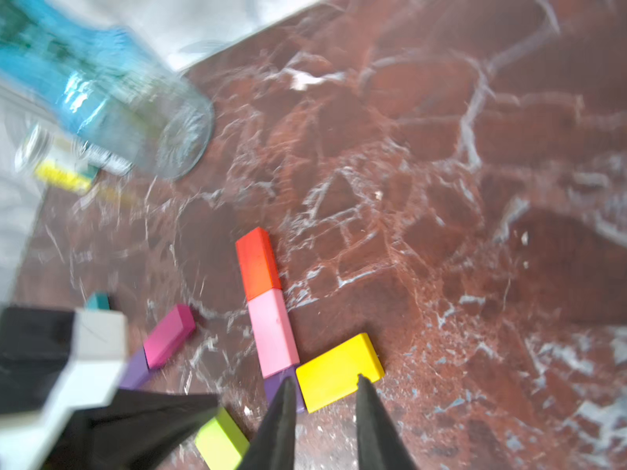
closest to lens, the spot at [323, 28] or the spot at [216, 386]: the spot at [216, 386]
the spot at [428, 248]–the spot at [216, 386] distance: 22.4 cm
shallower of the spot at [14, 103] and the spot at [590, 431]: the spot at [590, 431]
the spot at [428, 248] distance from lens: 18.9 cm
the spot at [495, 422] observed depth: 14.8 cm
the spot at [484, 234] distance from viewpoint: 17.4 cm
